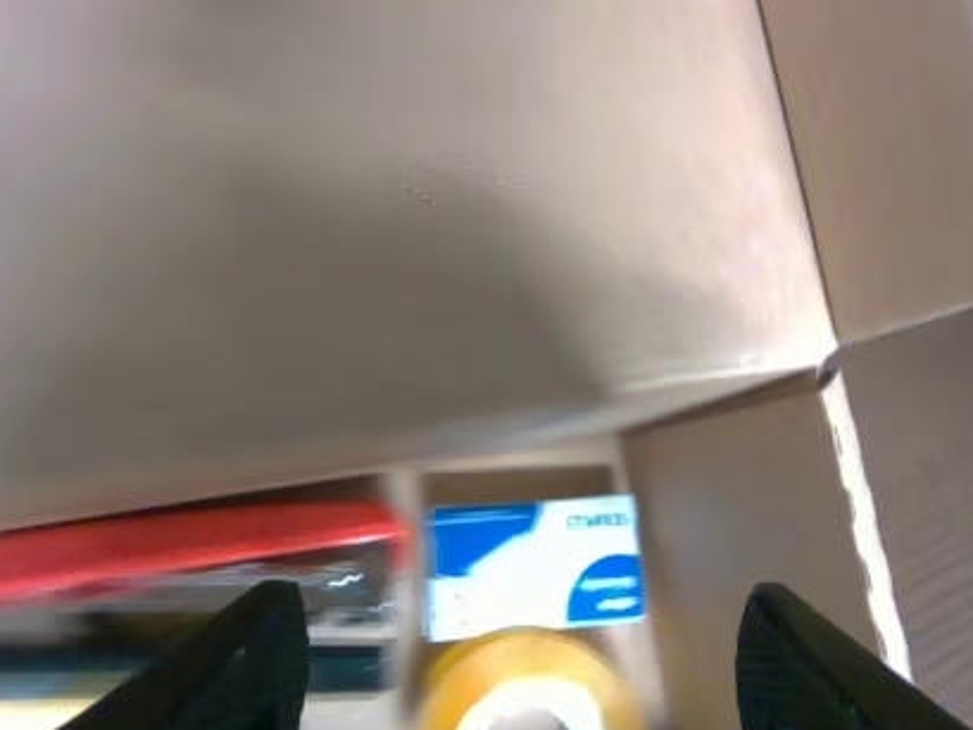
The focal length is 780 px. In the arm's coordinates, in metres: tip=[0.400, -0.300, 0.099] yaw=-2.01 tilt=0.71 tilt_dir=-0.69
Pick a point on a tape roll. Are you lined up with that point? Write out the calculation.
Tape roll: pixel (507, 671)
Where the gripper would land if it went straight down: (434, 577)
Gap right in the image: about 0.018 m
Gap up in the image: about -0.021 m
Image right, in the arm's axes = (cos(yaw), sin(yaw)) = (cos(-2.01), sin(-2.01)) = (-0.425, -0.905)
Image up, in the arm's axes = (-sin(yaw), cos(yaw)) = (0.905, -0.425)
Move = gap right * image right + gap up * image up = 0.018 * (-0.425, -0.905) + (-0.021) * (0.905, -0.425) = (-0.027, -0.007) m
Target = tip + move = (0.400, -0.300) + (-0.027, -0.007) = (0.373, -0.307) m
Distance to move = sqrt((-0.027)^2 + (-0.007)^2) = 0.028 m
Lined up (within 0.02 m)? 0.028 >= 0.02, so no
